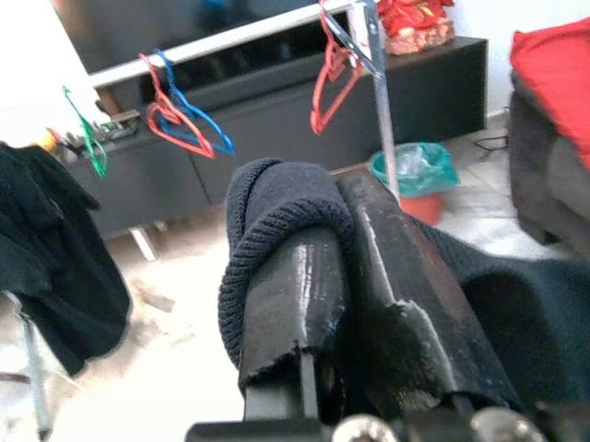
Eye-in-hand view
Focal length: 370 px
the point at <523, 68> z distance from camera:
0.910 metres
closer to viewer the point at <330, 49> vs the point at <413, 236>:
The point at <413, 236>
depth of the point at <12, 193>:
0.867 metres
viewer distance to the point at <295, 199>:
0.064 metres
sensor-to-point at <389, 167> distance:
0.878 metres
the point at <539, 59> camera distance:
0.888 metres
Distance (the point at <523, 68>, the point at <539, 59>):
0.036 metres
